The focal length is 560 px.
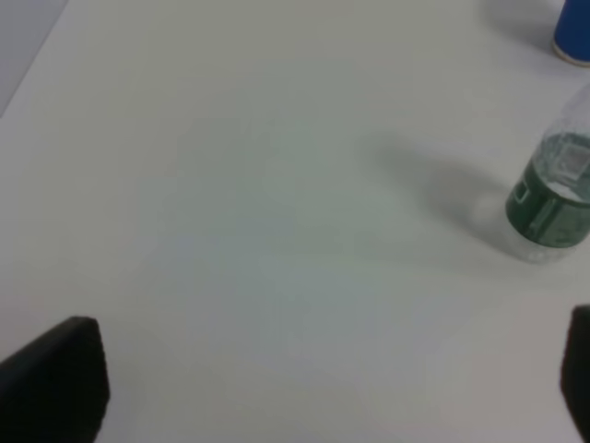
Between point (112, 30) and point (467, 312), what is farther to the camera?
point (112, 30)

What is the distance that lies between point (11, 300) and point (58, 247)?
0.042 metres

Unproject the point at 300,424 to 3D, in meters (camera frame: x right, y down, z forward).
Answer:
(0.000, 0.105, 0.296)

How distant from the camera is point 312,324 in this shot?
0.333 meters

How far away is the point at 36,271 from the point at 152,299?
0.243 feet

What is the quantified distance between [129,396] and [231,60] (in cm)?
30.2

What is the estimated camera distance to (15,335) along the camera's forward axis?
317 millimetres

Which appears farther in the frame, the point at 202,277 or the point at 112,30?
the point at 112,30

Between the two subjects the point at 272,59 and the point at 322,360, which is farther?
the point at 272,59

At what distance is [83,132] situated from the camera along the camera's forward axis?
422mm

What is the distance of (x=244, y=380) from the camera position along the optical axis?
0.309 meters

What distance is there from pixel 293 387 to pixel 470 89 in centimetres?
29.8

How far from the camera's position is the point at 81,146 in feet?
1.355

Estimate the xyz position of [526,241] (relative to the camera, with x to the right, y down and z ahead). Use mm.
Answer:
(145, 10, 360)

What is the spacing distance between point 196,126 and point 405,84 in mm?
178

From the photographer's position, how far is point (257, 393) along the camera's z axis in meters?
0.305

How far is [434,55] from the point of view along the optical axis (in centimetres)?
49.8

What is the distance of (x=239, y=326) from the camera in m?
0.329

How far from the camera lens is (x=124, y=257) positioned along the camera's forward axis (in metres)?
0.355

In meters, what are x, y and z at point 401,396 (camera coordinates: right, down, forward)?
(0.056, 0.094, 0.309)

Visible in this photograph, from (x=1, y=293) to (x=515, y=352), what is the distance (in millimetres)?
304
